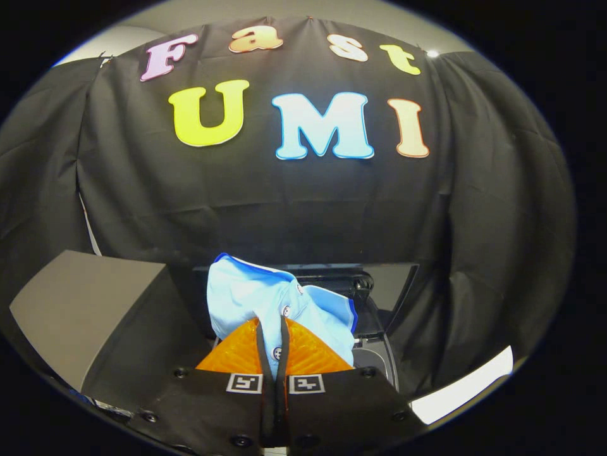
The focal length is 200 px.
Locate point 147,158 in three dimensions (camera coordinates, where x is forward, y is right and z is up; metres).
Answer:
(0.594, -0.620, 0.336)

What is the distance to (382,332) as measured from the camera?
371mm

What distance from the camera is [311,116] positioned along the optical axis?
2.054 feet

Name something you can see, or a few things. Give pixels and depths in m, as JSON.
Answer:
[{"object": "crumpled light-blue buttoned shirt", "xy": [272, 301], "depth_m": 0.137}]

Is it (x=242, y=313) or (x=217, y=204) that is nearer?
(x=242, y=313)

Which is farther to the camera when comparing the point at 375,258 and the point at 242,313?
the point at 375,258

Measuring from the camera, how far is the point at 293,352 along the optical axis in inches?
3.48

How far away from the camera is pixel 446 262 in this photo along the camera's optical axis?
73.1cm

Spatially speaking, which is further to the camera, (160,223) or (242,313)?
(160,223)

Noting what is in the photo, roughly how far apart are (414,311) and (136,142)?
66.25 inches

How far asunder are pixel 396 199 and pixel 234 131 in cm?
69.2

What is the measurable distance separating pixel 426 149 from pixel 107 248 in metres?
1.551

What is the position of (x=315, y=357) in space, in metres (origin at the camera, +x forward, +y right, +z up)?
(0.083, 0.009, -0.075)

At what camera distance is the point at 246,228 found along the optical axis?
0.816 metres

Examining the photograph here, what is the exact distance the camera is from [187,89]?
0.514 m

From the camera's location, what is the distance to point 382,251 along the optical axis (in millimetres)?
864

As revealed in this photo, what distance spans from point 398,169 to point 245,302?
78.4cm

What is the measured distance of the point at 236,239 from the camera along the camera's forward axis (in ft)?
2.733
